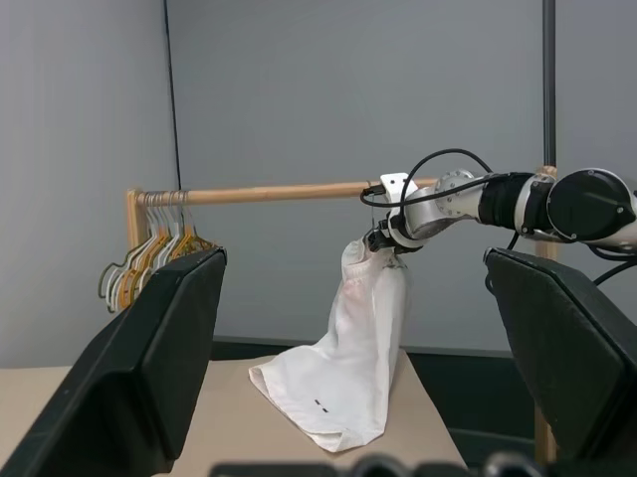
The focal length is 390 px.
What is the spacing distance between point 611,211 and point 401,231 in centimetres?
26.0

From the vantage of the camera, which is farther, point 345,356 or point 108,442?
point 345,356

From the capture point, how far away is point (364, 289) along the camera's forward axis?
0.607m

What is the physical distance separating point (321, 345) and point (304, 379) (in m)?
0.077

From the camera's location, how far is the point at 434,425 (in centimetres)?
48.5

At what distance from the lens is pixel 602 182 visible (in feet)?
1.046

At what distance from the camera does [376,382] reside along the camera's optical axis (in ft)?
1.816

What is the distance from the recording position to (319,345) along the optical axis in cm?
67.4

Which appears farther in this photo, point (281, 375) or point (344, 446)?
point (281, 375)

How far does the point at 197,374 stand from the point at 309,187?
0.654 metres

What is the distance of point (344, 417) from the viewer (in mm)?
512

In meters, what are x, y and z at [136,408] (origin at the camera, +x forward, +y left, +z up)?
(0.064, 0.030, -0.028)

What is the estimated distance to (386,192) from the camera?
1.870 ft

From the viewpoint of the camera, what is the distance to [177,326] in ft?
0.231

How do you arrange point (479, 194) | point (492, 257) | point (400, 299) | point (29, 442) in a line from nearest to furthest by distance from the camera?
point (29, 442)
point (492, 257)
point (479, 194)
point (400, 299)

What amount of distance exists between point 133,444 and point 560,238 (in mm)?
392

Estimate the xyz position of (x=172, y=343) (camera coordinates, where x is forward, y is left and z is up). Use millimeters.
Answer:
(68, 26, -18)

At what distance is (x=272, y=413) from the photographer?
541mm

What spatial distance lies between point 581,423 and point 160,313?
76 millimetres

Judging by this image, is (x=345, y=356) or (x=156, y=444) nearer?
(x=156, y=444)

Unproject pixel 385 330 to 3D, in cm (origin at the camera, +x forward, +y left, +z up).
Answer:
(58.2, -9.8, -13.3)

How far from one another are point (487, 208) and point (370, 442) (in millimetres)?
303

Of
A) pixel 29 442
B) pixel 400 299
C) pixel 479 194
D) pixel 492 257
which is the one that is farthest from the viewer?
pixel 400 299
